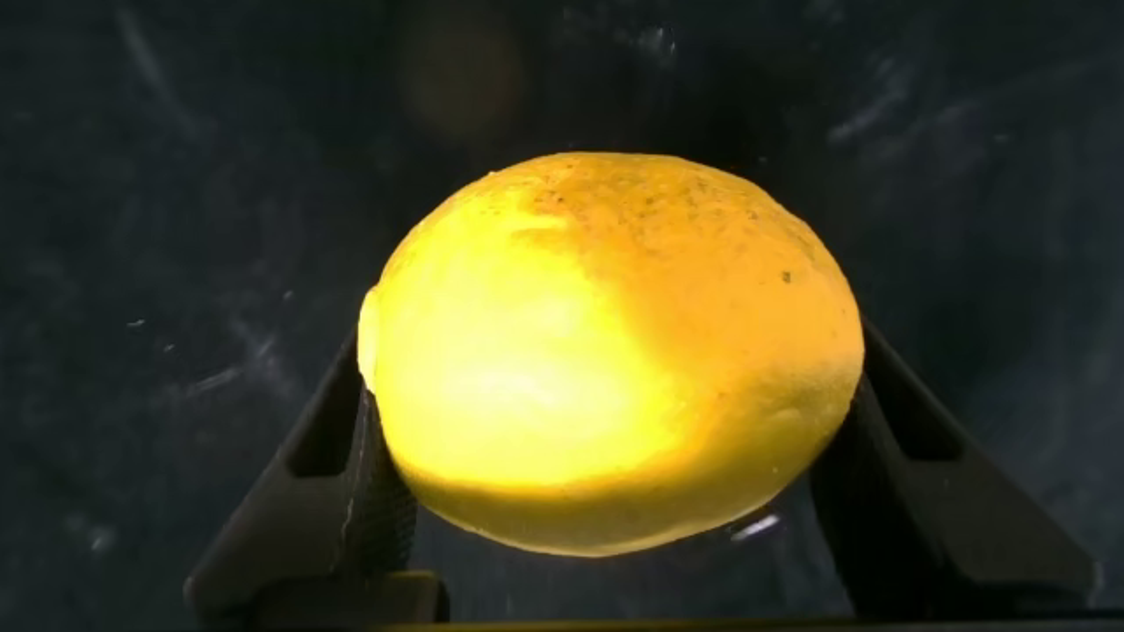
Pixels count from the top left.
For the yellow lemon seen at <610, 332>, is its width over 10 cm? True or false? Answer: false
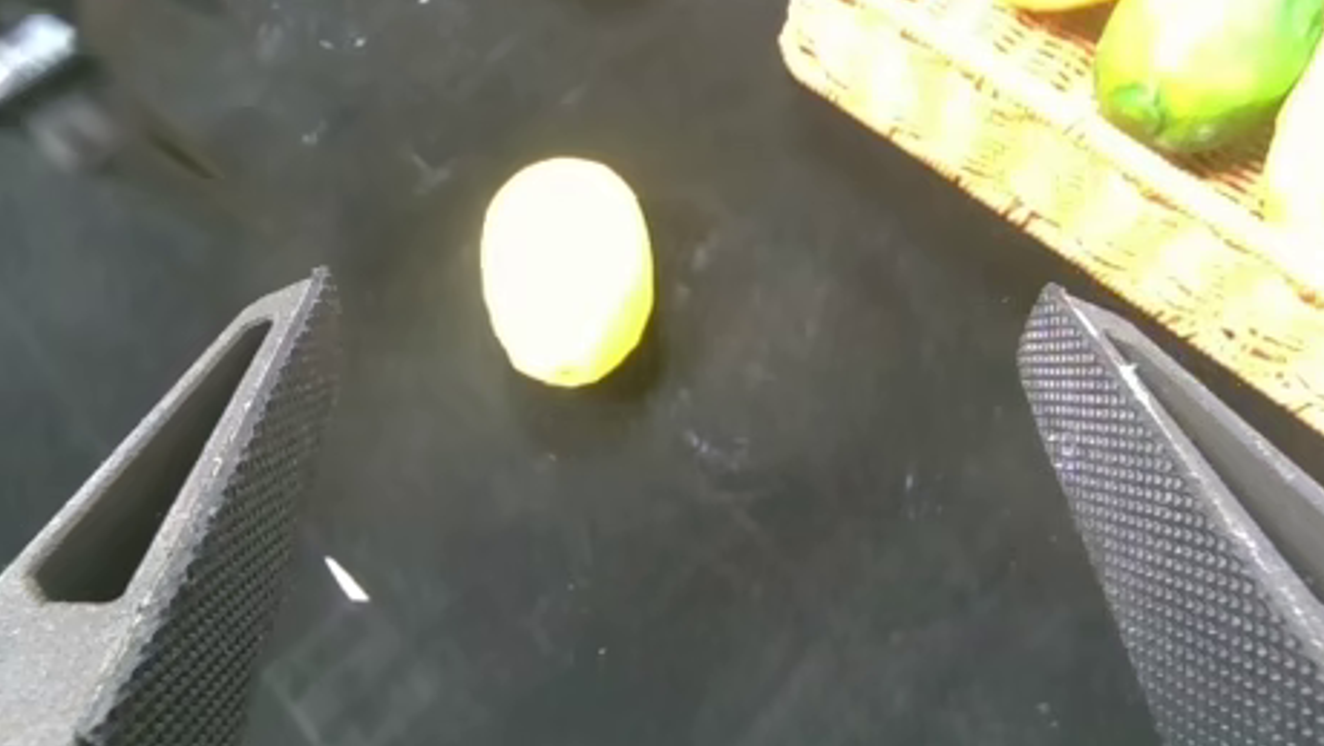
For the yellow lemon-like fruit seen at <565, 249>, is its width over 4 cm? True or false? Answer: true
